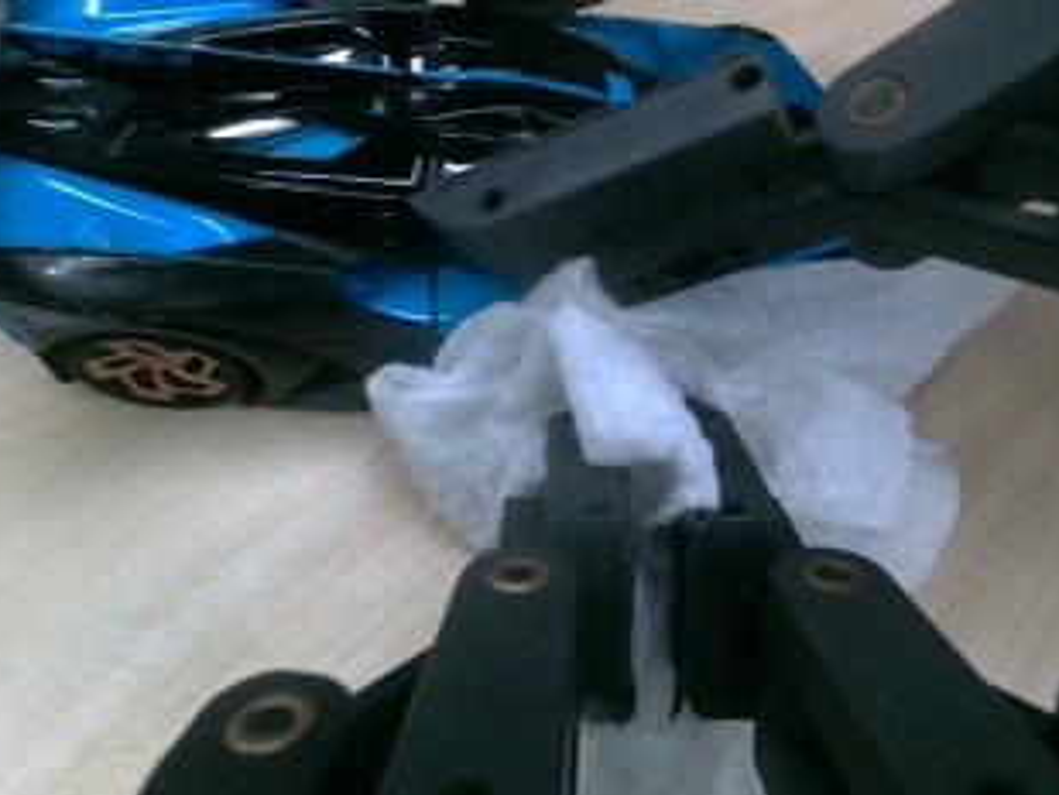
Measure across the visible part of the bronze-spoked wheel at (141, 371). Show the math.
True size ≈ 2.3 cm
Edges: (70, 371), (248, 371)
Apparent size = 248 − 70 = 178 px
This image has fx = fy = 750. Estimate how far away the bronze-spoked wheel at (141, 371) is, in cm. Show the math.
Distance = focal length × true size ÷ apparent size = 750 × 2.3 ÷ 178 = 9.7 cm
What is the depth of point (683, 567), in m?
0.07
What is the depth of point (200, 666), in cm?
9.4
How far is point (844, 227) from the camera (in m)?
0.07
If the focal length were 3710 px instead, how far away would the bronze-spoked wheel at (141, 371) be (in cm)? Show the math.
Distance = focal length × true size ÷ apparent size = 3710 × 2.3 ÷ 178 = 47.9 cm
